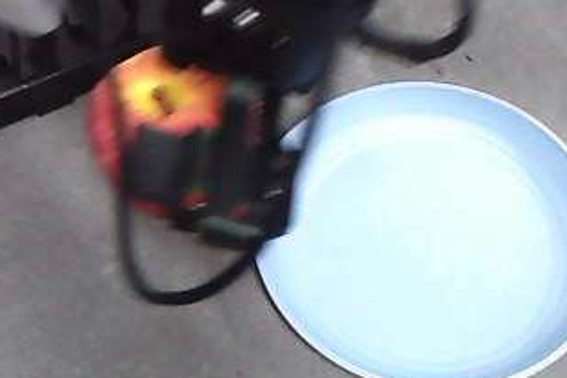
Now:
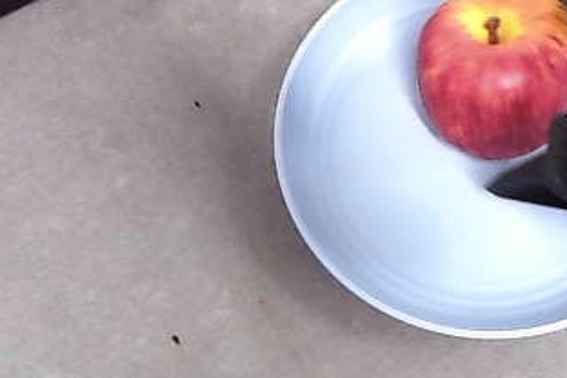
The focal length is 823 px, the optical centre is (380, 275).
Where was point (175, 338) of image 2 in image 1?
out of view
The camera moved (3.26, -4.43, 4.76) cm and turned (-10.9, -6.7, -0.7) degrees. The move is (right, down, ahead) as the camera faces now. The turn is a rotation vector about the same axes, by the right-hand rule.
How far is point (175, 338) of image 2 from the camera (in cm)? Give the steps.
Same point in image 1: out of view, so can't triangulate
Depth by eye ~ 38.4 cm
